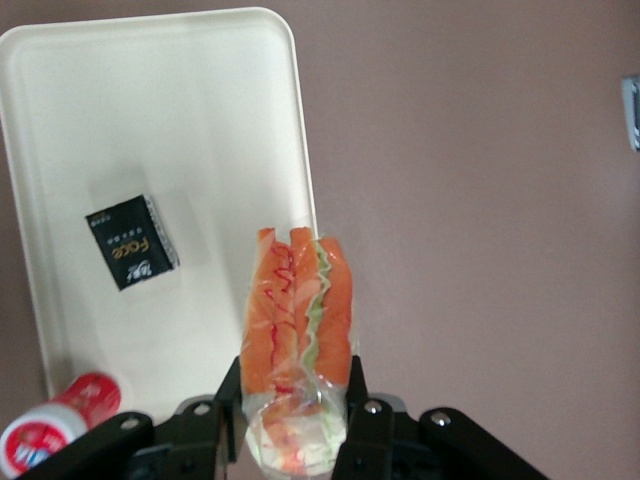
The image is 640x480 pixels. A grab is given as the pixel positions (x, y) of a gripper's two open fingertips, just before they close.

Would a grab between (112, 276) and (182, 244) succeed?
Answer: Yes

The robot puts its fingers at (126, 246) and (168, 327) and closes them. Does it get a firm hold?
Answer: No

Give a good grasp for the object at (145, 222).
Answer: [[93, 258], [183, 227]]

